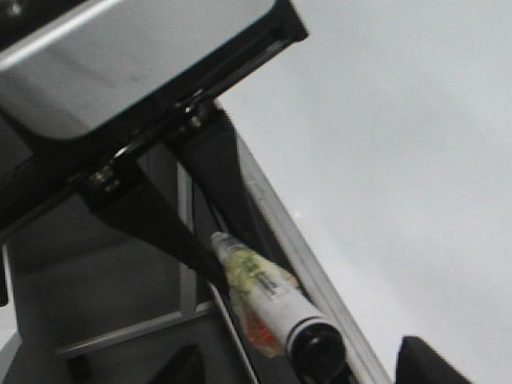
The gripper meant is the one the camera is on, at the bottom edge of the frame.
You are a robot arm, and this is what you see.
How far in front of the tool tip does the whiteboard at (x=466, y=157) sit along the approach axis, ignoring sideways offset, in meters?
0.259 meters
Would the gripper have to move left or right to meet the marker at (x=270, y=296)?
left
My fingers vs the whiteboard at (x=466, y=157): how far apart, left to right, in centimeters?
11.8 centimeters right
